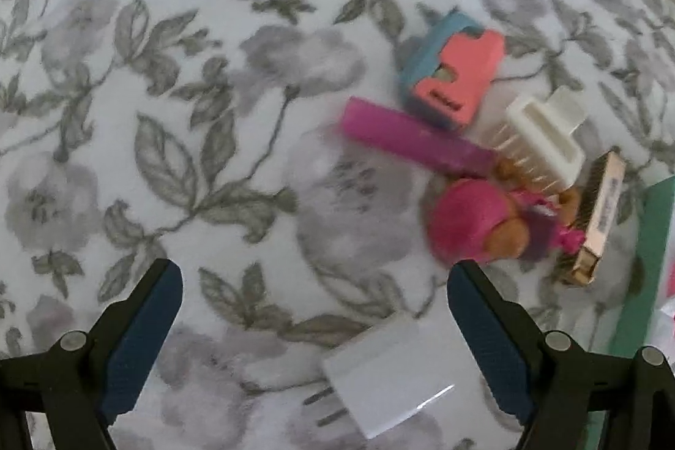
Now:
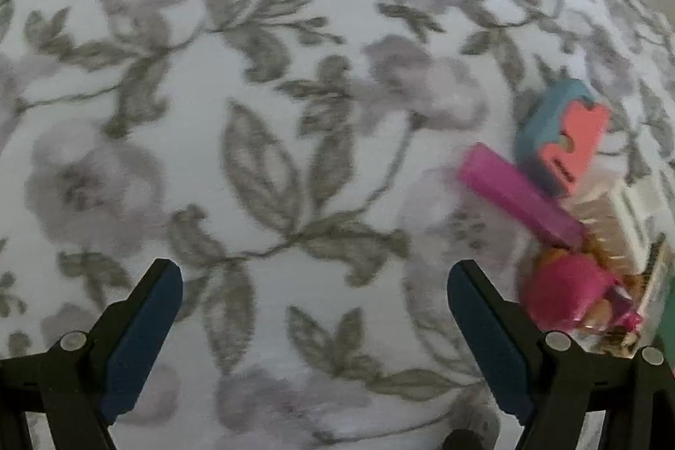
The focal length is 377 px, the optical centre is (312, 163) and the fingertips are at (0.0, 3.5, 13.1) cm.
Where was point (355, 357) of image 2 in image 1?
[263, 307]
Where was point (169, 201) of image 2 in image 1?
[102, 200]
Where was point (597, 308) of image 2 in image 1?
[504, 229]
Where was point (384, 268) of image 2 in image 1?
[275, 224]
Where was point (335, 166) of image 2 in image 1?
[221, 146]
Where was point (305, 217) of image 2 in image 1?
[201, 192]
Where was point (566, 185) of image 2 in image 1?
[452, 114]
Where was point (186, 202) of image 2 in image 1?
[114, 199]
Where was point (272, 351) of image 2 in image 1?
[190, 309]
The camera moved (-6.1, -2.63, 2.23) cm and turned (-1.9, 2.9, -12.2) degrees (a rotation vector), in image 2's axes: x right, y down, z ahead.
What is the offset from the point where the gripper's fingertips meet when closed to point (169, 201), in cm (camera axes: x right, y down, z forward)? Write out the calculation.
In image 1: (102, 200)
Lens distortion: too large to triangulate
Depth ~ 14.6 cm
Right of the camera ~ -5.8 cm
Down from the camera ~ 1.5 cm
Offset = (right, down, depth) - fingertips = (-5.8, 1.5, 14.6) - (0.0, 3.5, 13.1) = (-5.8, -2.0, 1.5) cm
Is that point where the fingertips would close? no
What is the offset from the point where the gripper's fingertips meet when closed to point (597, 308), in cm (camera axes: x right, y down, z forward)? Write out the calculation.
In image 1: (504, 229)
Lens distortion: too large to triangulate
Depth ~ 12.1 cm
Right of the camera ~ 12.5 cm
Down from the camera ~ 6.4 cm
Offset = (right, down, depth) - fingertips = (12.5, 6.4, 12.1) - (0.0, 3.5, 13.1) = (12.5, 2.9, -1.0) cm
Is that point where the fingertips would close? no
